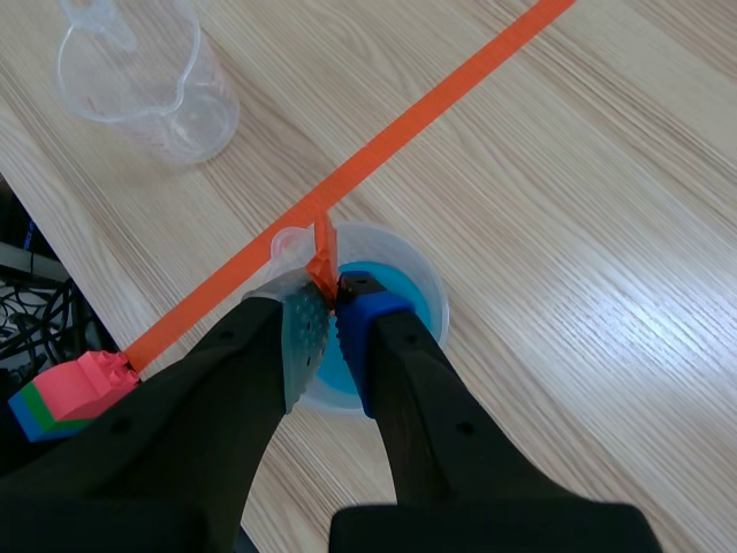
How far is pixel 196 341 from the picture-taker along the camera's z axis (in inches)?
12.28

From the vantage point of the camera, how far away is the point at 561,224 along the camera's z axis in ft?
1.00

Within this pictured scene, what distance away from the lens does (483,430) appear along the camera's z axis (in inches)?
2.58

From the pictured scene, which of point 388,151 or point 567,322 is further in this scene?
point 388,151

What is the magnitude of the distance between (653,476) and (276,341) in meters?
0.27

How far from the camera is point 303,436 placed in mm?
292

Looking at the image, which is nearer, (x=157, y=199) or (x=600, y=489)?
(x=600, y=489)

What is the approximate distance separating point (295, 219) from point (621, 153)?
23.4 cm

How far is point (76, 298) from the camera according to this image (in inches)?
21.88

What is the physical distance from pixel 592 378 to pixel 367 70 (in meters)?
0.27

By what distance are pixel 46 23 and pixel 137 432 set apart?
481mm

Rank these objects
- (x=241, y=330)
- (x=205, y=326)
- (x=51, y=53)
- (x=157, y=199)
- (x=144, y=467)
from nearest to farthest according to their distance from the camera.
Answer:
(x=144, y=467), (x=241, y=330), (x=205, y=326), (x=157, y=199), (x=51, y=53)

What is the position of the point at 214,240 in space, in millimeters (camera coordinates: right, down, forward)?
(-117, -25, 328)

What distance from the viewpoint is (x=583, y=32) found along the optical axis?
13.21 inches

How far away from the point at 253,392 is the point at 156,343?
0.26 m

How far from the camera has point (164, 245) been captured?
331 millimetres

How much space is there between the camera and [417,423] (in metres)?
0.07

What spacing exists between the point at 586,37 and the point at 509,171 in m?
0.12

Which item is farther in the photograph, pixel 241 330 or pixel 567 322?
pixel 567 322

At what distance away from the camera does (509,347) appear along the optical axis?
0.29 meters

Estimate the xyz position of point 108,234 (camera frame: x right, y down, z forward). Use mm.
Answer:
(-202, -30, 338)

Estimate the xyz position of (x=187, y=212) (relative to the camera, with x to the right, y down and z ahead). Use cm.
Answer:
(-14.1, -4.6, 33.5)

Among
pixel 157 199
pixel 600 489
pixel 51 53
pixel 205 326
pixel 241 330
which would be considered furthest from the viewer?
pixel 51 53
